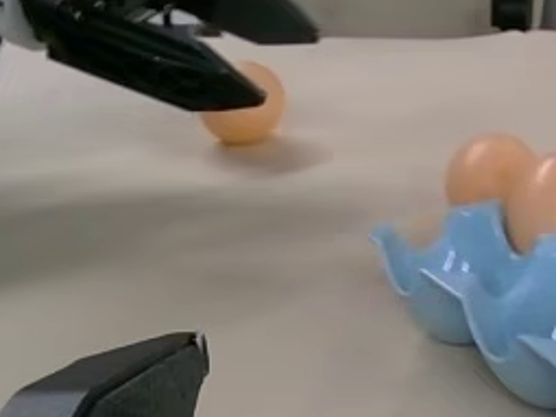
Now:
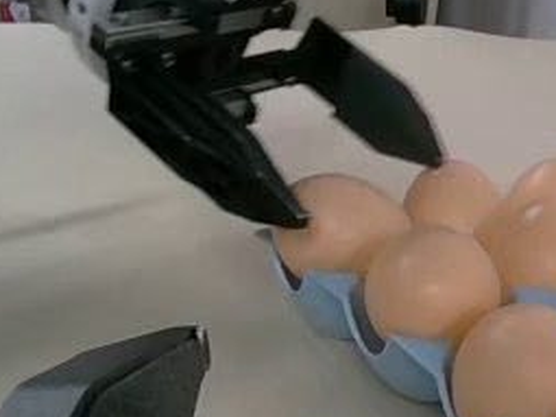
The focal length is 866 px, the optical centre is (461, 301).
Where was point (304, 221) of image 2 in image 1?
moved
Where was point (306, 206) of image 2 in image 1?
moved
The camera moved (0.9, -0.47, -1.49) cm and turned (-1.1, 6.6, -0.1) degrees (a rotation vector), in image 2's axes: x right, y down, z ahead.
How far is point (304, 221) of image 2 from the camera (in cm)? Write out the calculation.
In image 1: it moved, so can't triangulate
Depth by eye ≈ 27.1 cm
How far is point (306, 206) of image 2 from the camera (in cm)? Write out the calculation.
In image 1: it moved, so can't triangulate
Depth by eye ≈ 27.6 cm
